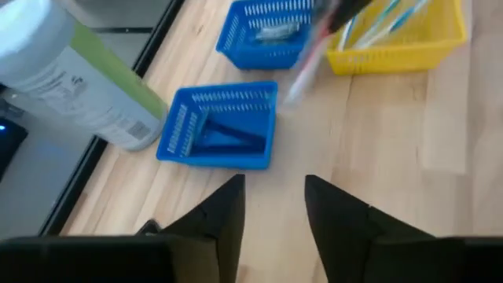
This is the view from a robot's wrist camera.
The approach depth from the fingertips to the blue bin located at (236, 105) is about 276 mm.
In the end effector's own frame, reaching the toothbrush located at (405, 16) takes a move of 189 mm to the right, 100 mm up and 273 mm forward.
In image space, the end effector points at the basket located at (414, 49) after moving up.
